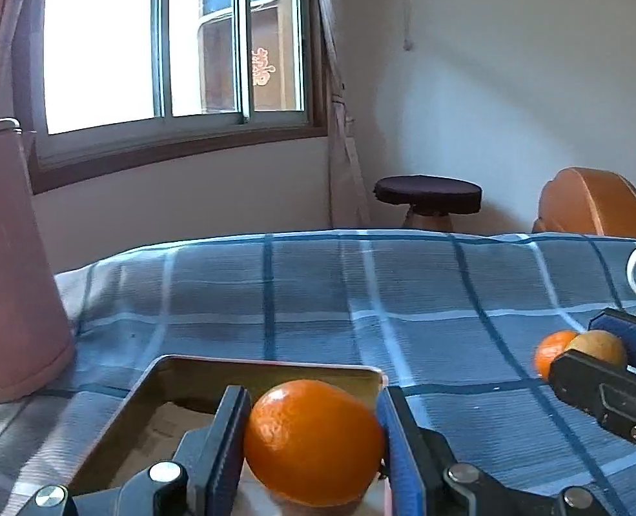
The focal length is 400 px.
Input: Tell me the distance from the viewpoint to the spot at pixel (83,132). (Unit: meters) Number only.
Output: 1.045
Input: What's the distance to the spot at pixel (123,8) from the camera position in meters? Number only.
Output: 1.095
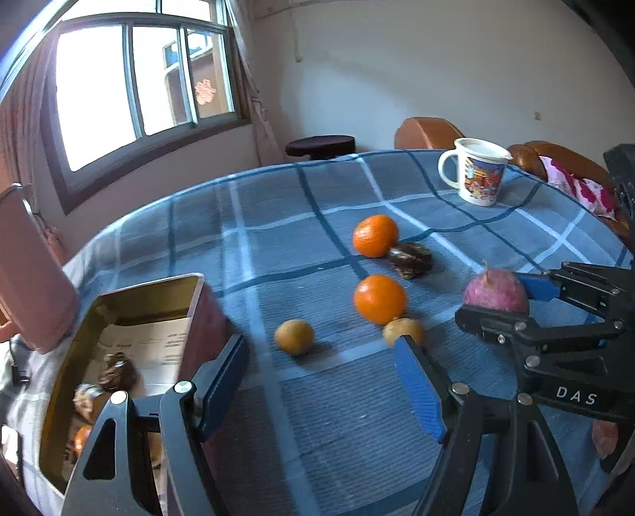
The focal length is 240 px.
Input: Tell me the distance from the viewpoint to the spot at pixel (289,178). (Unit: meters) Number only.
Output: 0.344
Input: What's the distance to the spot at pixel (477,146) from the camera position in meters? Number only.
Output: 0.312
